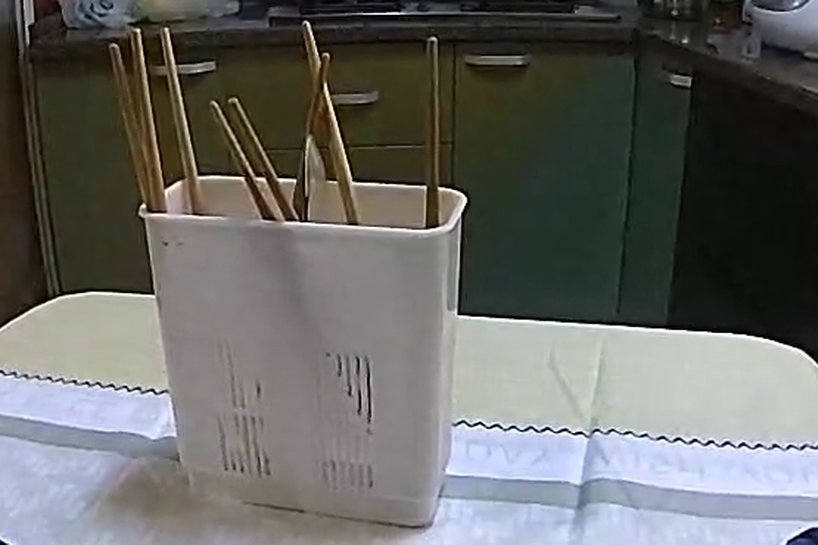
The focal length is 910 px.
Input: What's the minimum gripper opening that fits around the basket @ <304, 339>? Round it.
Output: 14 cm.
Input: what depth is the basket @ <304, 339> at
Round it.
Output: 40 cm.
